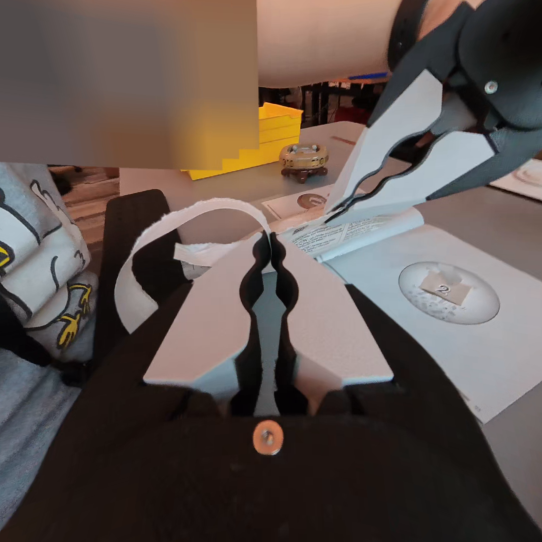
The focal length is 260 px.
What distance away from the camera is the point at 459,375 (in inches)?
8.07

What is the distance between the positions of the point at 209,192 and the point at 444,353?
45.2 cm

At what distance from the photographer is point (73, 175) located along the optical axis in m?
2.903

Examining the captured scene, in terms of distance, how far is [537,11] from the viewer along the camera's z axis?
0.387 ft

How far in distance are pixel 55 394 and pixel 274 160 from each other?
0.573 metres

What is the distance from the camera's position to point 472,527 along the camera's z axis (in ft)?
0.139

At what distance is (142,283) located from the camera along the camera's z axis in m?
0.292

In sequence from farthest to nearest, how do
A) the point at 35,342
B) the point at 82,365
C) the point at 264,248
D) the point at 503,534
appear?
the point at 82,365 → the point at 35,342 → the point at 264,248 → the point at 503,534

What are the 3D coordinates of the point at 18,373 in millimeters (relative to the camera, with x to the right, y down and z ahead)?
(-176, 70, 190)

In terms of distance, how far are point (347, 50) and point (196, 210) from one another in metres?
0.227

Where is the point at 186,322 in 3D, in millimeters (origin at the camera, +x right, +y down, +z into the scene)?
(-25, 15, 81)

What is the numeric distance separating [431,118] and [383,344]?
14.4 cm

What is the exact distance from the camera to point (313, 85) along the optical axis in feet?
8.734

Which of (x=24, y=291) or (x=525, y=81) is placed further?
(x=24, y=291)

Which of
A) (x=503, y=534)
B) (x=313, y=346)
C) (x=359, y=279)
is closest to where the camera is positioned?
(x=503, y=534)

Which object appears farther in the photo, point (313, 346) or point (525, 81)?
point (525, 81)

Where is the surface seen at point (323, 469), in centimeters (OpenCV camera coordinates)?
(0.9, 3.4, 4.8)

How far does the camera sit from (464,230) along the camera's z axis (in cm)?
34.7

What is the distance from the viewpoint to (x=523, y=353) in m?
0.213

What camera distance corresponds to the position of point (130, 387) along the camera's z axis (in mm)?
65

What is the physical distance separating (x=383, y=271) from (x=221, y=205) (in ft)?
0.754

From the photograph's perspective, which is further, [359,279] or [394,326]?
[359,279]

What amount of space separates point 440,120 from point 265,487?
203 mm
